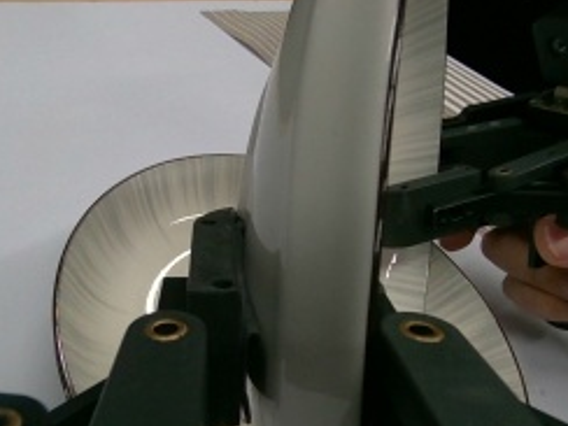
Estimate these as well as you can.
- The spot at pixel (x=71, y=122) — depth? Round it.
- 30 cm
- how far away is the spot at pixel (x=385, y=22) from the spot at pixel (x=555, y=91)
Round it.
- 19 cm
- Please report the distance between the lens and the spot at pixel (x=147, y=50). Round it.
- 40 cm
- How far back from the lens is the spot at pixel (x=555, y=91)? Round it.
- 23 cm
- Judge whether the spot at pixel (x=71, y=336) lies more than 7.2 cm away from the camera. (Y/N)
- Y
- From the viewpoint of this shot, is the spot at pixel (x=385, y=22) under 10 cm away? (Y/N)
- Y
